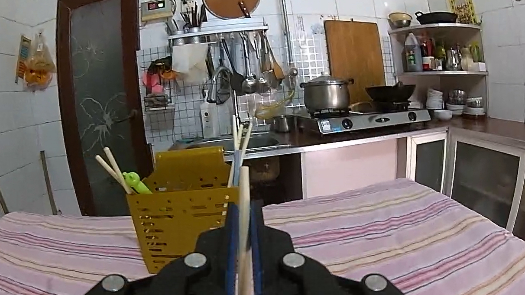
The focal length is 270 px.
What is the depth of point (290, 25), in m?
1.583
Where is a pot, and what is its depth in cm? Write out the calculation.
Position in the image: (324, 92)
Edge pixels: (326, 75), (329, 108)
Apparent size = sqrt((329 - 326)^2 + (108 - 75)^2) = 33 px
Physical size: about 16.6 cm
Depth = focal length * physical size / apparent size = 270 * 16.6 / 33 = 135.8 cm
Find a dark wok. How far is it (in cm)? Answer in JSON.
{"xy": [384, 93], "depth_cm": 133.0}
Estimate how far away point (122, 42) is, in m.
1.515
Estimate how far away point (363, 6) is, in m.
1.615
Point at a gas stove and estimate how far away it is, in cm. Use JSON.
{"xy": [336, 121], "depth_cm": 118.1}
